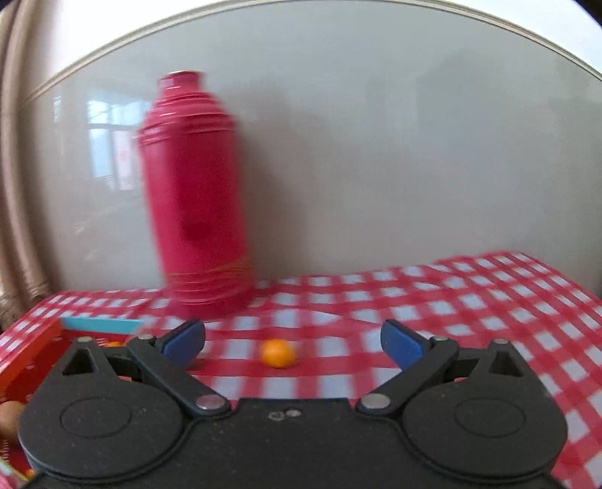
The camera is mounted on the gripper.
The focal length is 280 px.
what depth is the bench at [433, 301] at
[centimeters] Roughly is fine. Say it as you would aloud. thirty-seven centimetres
What is the Euclidean distance between the bench at [433, 301] and the spot at [106, 333]? [centimeters] Roughly is fine. Say it as you would aloud. forty-six centimetres
Is the spot at [228, 43] or the tall pink thermos flask at [196, 196] the nearer one? the tall pink thermos flask at [196, 196]
Can you tell how far the spot at [239, 171] is from the camera? [centimeters] Roughly is fine. Say it as you would aloud. forty-seven centimetres
Ranking the spot at [349, 354] and the spot at [296, 412] by distance from the camera, which comes out farther? the spot at [349, 354]
dist the tall pink thermos flask at [196, 196] to the spot at [239, 171]? [centimeters] Roughly is fine. Say it as you would aloud. sixteen centimetres
What distance is the spot at [106, 333] from the camera at? [centimeters] Roughly is fine. Say it as you would aloud. thirty centimetres
